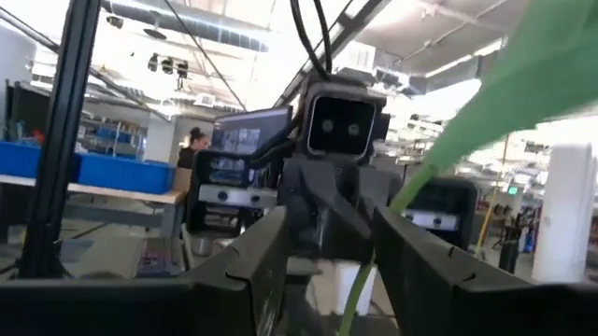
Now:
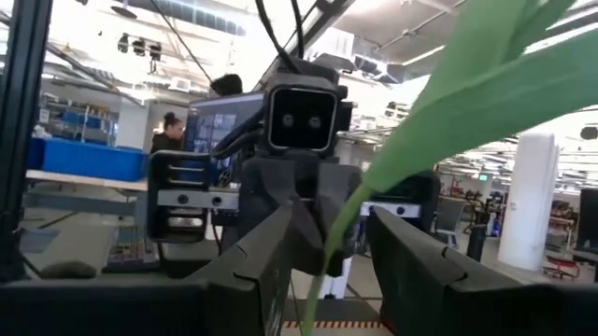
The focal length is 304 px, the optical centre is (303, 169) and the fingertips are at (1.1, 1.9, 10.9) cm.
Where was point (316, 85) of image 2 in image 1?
[355, 92]
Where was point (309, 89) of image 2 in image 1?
[348, 96]
